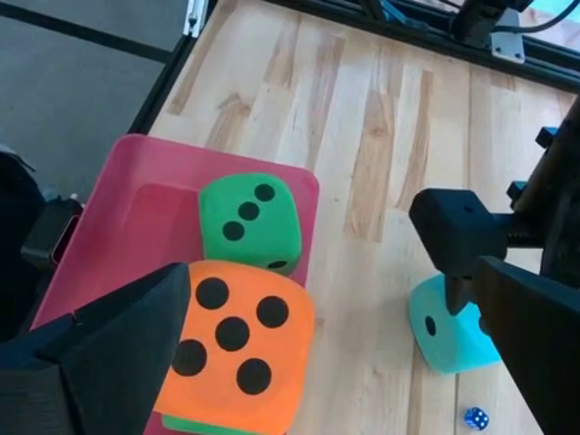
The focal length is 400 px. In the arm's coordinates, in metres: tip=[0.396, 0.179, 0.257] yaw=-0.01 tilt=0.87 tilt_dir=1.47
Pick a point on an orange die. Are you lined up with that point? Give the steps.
Orange die: pixel (231, 388)
Spot straight below the gripper: (301, 351)
Offset right in the picture ≈ -0.034 m
Offset up in the picture ≈ -0.018 m
Picture right, in the arm's axes = (cos(yaw), sin(yaw)) = (cos(-0.01), sin(-0.01)) = (1.000, -0.010)
Picture up, in the arm's axes = (-sin(yaw), cos(yaw)) = (0.010, 1.000)
Move = offset right × picture right + offset up × picture up = -0.034 × (1.000, -0.010) + (-0.018) × (0.010, 1.000) = (-0.034, -0.018) m
Goal = tip + move = (0.396, 0.179) + (-0.034, -0.018) = (0.362, 0.161) m
Distance to move = √((-0.034)² + (-0.018)²) = 0.038 m
Lined up (within 0.02 m)? 0.038 ≥ 0.02, so no
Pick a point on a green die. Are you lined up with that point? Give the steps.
Green die: pixel (248, 212)
Spot straight below the gripper: (301, 351)
Offset right in the picture ≈ -0.036 m
Offset up in the picture ≈ 0.120 m
Picture right, in the arm's axes = (cos(yaw), sin(yaw)) = (cos(-0.01), sin(-0.01)) = (1.000, -0.010)
Picture up, in the arm's axes = (-sin(yaw), cos(yaw)) = (0.010, 1.000)
Move = offset right × picture right + offset up × picture up = -0.036 × (1.000, -0.010) + 0.120 × (0.010, 1.000) = (-0.035, 0.120) m
Goal = tip + move = (0.396, 0.179) + (-0.035, 0.120) = (0.361, 0.299) m
Distance to move = √((-0.035)² + 0.120²) = 0.125 m
Lined up (within 0.02 m)? 0.125 ≥ 0.02, so no
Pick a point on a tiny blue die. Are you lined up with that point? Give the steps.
Tiny blue die: pixel (476, 415)
Spot straight below the gripper: (301, 351)
Offset right in the picture ≈ 0.173 m
Offset up in the picture ≈ -0.023 m
Picture right, in the arm's axes = (cos(yaw), sin(yaw)) = (cos(-0.01), sin(-0.01)) = (1.000, -0.010)
Picture up, in the arm's axes = (-sin(yaw), cos(yaw)) = (0.010, 1.000)
Move = offset right × picture right + offset up × picture up = 0.173 × (1.000, -0.010) + (-0.023) × (0.010, 1.000) = (0.173, -0.025) m
Goal = tip + move = (0.396, 0.179) + (0.173, -0.025) = (0.569, 0.154) m
Distance to move = √(0.173² + (-0.025)²) = 0.175 m
Lined up (within 0.02 m)? 0.175 ≥ 0.02, so no
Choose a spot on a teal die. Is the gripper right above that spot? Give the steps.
Teal die: pixel (457, 348)
Spot straight below the gripper: (301, 351)
Offset right in the picture ≈ 0.134 m
Offset up in the picture ≈ 0.022 m
Picture right, in the arm's axes = (cos(yaw), sin(yaw)) = (cos(-0.01), sin(-0.01)) = (1.000, -0.010)
Picture up, in the arm's axes = (-sin(yaw), cos(yaw)) = (0.010, 1.000)
Move = offset right × picture right + offset up × picture up = 0.134 × (1.000, -0.010) + 0.022 × (0.010, 1.000) = (0.134, 0.021) m
Goal = tip + move = (0.396, 0.179) + (0.134, 0.021) = (0.530, 0.200) m
Distance to move = √(0.134² + 0.021²) = 0.136 m
Lined up (within 0.02 m)? 0.136 ≥ 0.02, so no
